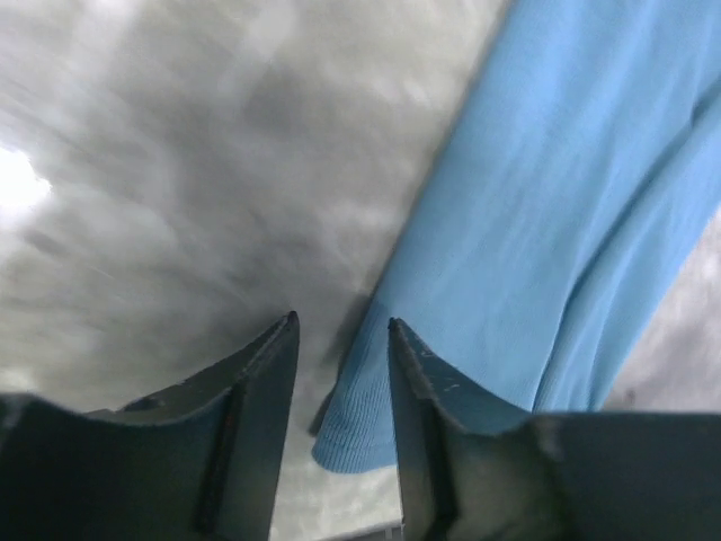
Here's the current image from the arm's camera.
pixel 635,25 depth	0.160 m
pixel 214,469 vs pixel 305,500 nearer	pixel 214,469
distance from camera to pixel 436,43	0.132 m
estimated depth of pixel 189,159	0.115 m
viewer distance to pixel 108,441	0.045 m
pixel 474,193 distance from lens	0.162 m
